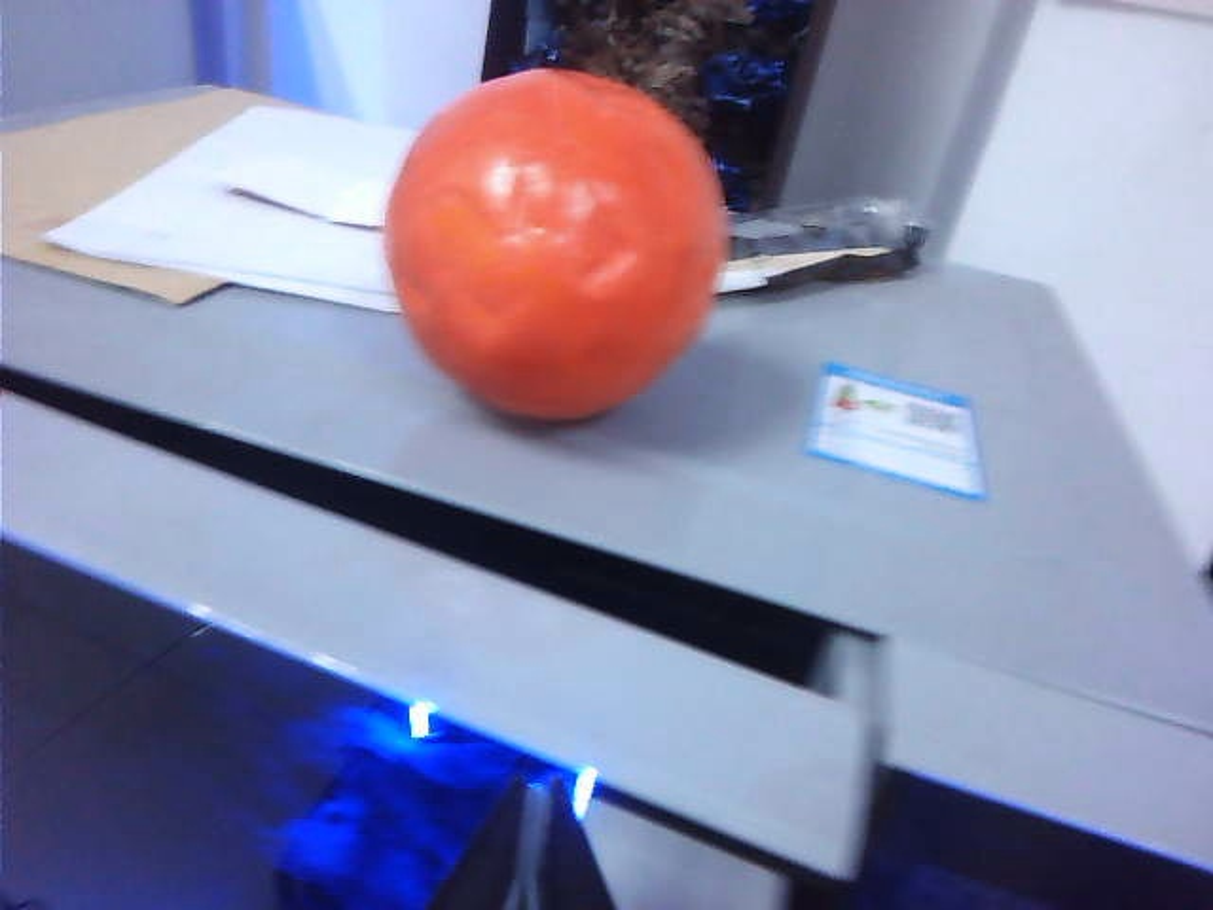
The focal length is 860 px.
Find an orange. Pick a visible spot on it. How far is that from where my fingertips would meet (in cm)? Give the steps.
Where the fingertips would meet: pixel (536, 787), depth ~ 9.6 cm
Orange: pixel (558, 207), depth ~ 16.3 cm
Forward = object depth - fingertip depth = 16.3 - 9.6 = 6.7 cm
Right of the fingertips ~ -0.2 cm
Down from the fingertips ~ -8.3 cm
Distance = sqrt(forward**2 + right**2 + down**2) = sqrt(6.7**2 + (-0.2)**2 + (-8.3)**2) = 10.7 cm
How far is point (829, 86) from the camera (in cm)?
65.8
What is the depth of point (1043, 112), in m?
0.47
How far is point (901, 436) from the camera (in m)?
0.24
